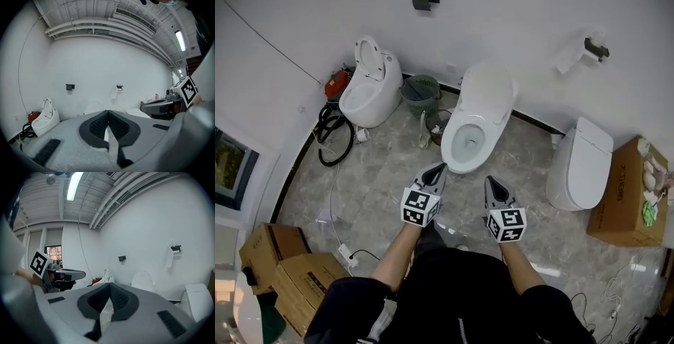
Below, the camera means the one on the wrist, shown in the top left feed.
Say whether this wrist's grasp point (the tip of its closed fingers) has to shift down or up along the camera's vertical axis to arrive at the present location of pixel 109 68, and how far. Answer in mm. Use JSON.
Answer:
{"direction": "up", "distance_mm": 467}

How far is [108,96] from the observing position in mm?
1201

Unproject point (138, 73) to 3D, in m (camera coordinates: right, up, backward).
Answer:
(0.953, 0.381, -1.392)

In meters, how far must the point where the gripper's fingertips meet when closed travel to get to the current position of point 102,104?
1.140

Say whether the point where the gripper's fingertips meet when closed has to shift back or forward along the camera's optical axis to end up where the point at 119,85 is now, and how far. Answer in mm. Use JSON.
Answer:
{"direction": "forward", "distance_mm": 1082}

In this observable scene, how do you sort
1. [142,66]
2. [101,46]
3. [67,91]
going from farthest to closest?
[142,66] → [101,46] → [67,91]

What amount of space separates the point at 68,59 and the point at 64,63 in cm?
15.5

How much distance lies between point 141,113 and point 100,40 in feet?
7.204

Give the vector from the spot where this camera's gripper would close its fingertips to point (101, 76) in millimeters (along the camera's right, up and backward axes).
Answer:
(-145, 258, -1062)

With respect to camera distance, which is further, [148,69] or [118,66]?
[148,69]

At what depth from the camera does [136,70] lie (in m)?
1.378

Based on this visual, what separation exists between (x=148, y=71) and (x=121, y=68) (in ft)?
3.837

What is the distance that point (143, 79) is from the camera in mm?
1435

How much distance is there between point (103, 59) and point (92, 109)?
1126 mm

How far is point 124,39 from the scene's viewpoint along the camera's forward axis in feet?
4.259

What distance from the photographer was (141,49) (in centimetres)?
148.6

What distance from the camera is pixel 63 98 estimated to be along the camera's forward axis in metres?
0.980

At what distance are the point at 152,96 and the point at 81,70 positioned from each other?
246.9cm

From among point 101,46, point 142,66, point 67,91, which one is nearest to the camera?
point 67,91

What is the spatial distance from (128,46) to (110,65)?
1.005 m

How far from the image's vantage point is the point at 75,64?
1046 millimetres

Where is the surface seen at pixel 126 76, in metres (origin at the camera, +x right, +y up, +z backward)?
(0.500, 0.243, -1.301)

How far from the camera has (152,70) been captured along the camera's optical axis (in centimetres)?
154.9

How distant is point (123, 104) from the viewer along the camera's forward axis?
128.1 centimetres

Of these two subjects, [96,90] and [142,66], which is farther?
[142,66]

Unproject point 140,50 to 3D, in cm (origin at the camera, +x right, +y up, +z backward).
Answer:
(120.8, 127.8, -146.4)

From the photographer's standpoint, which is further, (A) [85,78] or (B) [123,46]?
(B) [123,46]
